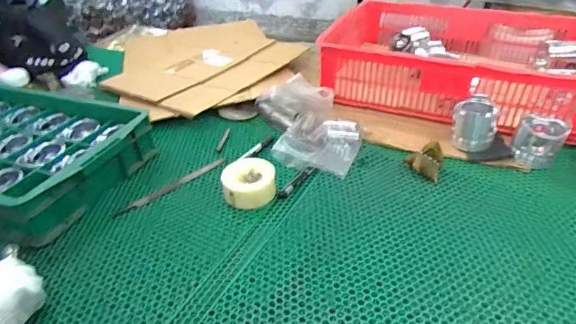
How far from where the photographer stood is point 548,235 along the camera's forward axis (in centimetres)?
63.9

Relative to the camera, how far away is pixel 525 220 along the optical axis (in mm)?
669

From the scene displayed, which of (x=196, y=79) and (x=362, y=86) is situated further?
(x=196, y=79)

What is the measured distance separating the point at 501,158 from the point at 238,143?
0.551 metres

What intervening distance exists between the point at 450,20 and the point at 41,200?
1.167m

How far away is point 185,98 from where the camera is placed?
1.121 m

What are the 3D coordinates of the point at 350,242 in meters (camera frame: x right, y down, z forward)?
(0.099, 0.128, 0.644)

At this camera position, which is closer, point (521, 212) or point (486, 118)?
point (521, 212)

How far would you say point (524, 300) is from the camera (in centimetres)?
54.5

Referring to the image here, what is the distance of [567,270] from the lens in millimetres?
580

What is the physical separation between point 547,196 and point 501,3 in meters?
1.760

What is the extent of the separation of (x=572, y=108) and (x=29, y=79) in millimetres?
1331

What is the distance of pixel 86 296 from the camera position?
22.61 inches

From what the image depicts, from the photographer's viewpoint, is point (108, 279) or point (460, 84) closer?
point (108, 279)

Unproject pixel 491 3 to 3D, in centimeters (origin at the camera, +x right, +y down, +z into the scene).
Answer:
(108.3, -84.3, 214.8)

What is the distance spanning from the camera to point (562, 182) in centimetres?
73.3

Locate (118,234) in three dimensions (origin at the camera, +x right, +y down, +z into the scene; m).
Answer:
(-0.287, 0.123, 0.686)

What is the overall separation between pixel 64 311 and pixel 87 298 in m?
0.032

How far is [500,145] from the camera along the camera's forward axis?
0.814 meters

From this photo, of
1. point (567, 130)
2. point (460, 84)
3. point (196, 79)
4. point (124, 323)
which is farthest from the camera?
point (196, 79)

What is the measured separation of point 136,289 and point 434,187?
533 mm

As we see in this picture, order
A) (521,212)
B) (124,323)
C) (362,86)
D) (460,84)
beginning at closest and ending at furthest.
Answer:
(124,323) → (521,212) → (460,84) → (362,86)

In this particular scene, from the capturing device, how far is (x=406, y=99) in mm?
937
